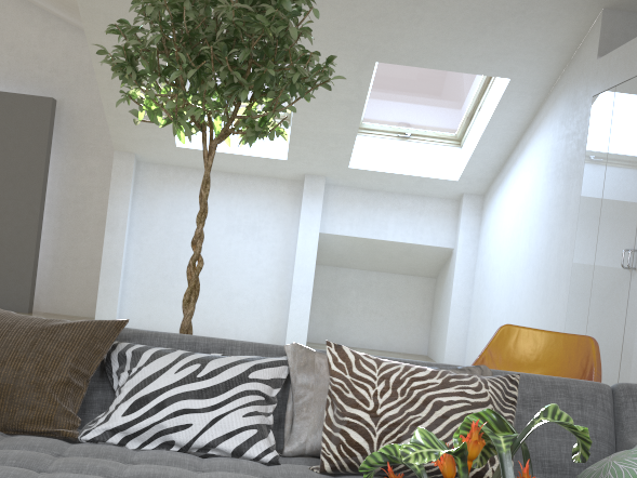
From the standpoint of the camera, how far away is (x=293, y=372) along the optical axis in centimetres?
282

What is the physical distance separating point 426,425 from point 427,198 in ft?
23.5

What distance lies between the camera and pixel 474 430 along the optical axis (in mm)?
1307

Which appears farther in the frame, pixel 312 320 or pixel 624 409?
pixel 312 320

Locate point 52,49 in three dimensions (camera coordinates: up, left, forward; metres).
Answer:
(2.01, 2.83, 10.24)

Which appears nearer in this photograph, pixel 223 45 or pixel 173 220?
pixel 223 45

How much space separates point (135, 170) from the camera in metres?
9.42

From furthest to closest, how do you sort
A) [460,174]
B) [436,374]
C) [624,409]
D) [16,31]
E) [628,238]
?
[16,31] → [460,174] → [628,238] → [624,409] → [436,374]

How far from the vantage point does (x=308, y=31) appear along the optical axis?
3.26 m

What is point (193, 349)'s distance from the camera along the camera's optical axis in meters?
2.89

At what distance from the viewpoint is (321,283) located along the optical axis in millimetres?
10348

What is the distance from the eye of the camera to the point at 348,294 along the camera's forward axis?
1036 centimetres

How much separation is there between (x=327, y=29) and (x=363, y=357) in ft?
15.8

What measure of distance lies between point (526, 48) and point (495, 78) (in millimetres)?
947

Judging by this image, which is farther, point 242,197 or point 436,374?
point 242,197

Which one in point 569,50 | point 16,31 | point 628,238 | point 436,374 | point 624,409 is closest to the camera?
point 436,374

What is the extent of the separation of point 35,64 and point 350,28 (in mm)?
4558

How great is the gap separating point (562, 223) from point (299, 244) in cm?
314

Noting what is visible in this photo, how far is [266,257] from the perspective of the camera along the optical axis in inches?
373

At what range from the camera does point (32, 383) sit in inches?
102

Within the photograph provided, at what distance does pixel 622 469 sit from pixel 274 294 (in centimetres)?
711

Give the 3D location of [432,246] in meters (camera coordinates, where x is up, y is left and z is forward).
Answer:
(-0.07, -1.13, 9.56)

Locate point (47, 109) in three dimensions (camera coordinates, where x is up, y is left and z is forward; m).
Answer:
(1.33, 2.80, 9.92)
